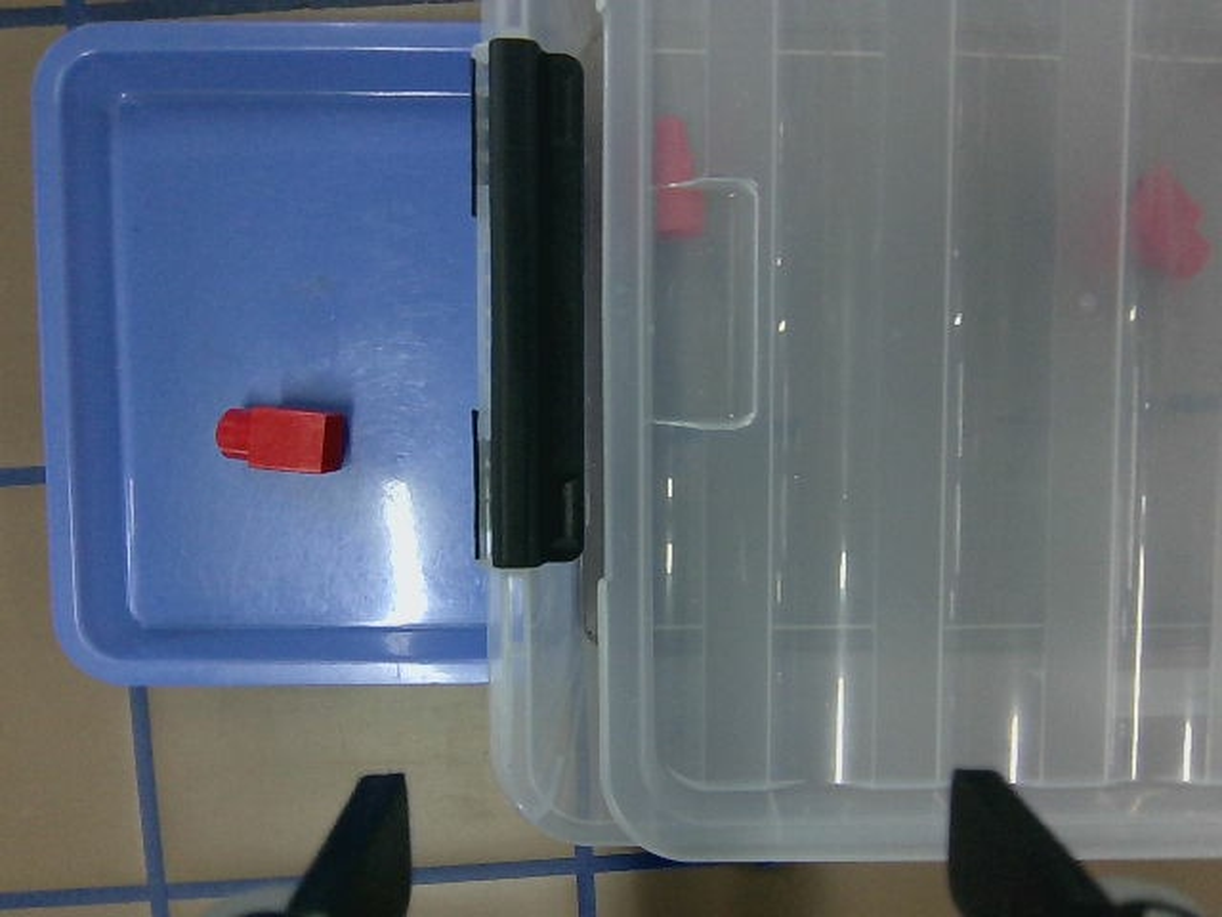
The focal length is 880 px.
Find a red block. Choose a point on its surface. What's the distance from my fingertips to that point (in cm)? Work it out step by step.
Where the fingertips would meet: pixel (684, 779), depth ~ 16.0 cm
Red block: pixel (273, 438), depth ~ 45.2 cm
Forward = object depth - fingertip depth = 45.2 - 16.0 = 29.2 cm
Right of the fingertips ~ -18.8 cm
Down from the fingertips ~ -6.8 cm
Distance = sqrt(forward**2 + right**2 + down**2) = sqrt(29.2**2 + (-18.8)**2 + (-6.8)**2) = 35.4 cm
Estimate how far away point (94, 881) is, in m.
0.490
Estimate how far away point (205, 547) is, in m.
0.478
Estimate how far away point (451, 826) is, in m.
0.491
